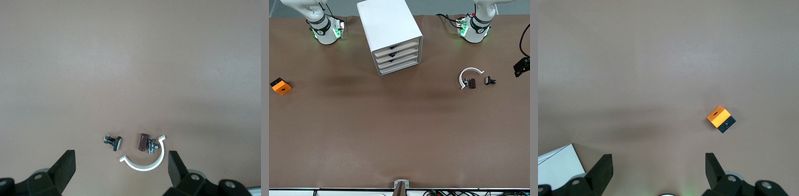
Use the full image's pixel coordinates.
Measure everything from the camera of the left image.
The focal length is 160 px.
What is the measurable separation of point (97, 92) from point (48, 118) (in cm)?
23.5

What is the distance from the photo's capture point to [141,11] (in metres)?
0.553

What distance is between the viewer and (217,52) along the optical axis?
0.544 metres

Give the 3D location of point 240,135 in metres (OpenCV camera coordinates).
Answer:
(0.399, 0.129, 0.573)

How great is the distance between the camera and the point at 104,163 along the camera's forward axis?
2.115 feet

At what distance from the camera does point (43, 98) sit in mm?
635

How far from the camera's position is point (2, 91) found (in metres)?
0.649

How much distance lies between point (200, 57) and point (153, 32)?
188 mm

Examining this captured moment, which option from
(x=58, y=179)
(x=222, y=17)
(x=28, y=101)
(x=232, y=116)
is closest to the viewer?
(x=58, y=179)

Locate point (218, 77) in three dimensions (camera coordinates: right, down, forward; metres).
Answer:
(0.308, -0.078, 0.555)

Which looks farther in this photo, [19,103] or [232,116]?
[19,103]

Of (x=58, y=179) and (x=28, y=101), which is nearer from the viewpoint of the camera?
(x=58, y=179)

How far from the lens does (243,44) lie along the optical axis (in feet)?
1.747

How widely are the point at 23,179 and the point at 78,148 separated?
30.2 centimetres

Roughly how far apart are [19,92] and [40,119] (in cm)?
14.2

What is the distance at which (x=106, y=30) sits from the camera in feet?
1.884

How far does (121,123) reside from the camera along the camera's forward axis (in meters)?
0.615
